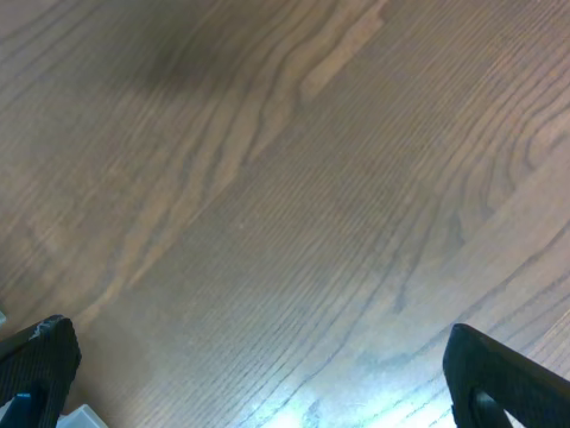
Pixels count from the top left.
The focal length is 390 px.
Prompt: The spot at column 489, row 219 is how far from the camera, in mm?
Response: About 336 mm from the camera.

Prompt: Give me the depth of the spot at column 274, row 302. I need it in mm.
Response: It's 328 mm away.

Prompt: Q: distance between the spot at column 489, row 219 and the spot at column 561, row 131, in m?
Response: 0.096 m or so.

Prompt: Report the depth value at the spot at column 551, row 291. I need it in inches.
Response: 13.2 in or so.

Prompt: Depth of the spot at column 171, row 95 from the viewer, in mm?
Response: About 335 mm from the camera.

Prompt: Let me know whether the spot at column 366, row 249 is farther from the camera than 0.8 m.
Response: no

